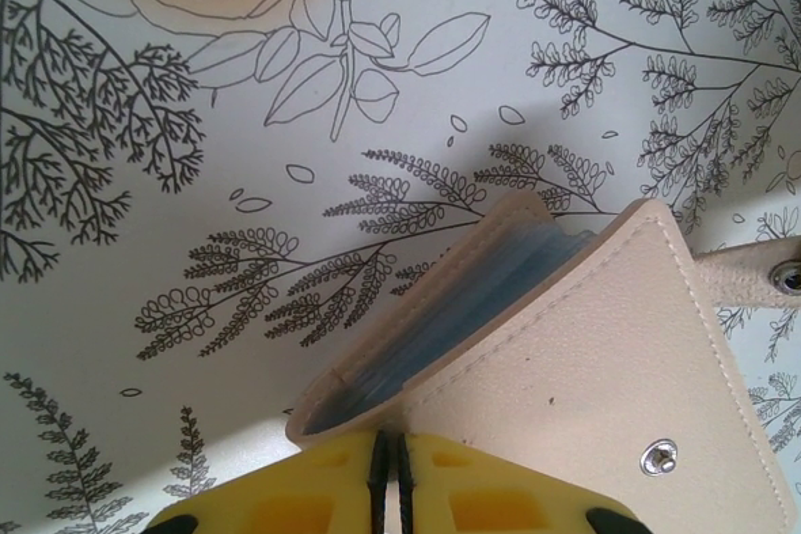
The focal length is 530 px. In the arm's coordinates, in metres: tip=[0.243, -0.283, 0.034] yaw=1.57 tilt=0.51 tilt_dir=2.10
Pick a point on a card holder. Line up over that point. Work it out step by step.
Card holder: pixel (604, 362)
Where the gripper would land: (361, 421)
Gap right in the image: about 0.040 m
Gap up in the image: about 0.014 m
Image right, in the arm's axes = (cos(yaw), sin(yaw)) = (cos(1.57), sin(1.57)) = (0.001, 1.000)
Image up, in the arm's axes = (-sin(yaw), cos(yaw)) = (-1.000, 0.001)
Move = gap right * image right + gap up * image up = 0.040 * (0.001, 1.000) + 0.014 * (-1.000, 0.001) = (-0.014, 0.040) m
Target = tip + move = (0.243, -0.283) + (-0.014, 0.040) = (0.229, -0.243) m
Distance to move = sqrt((-0.014)^2 + 0.040^2) = 0.042 m
Lined up already (within 0.02 m)? 0.042 >= 0.02, so no
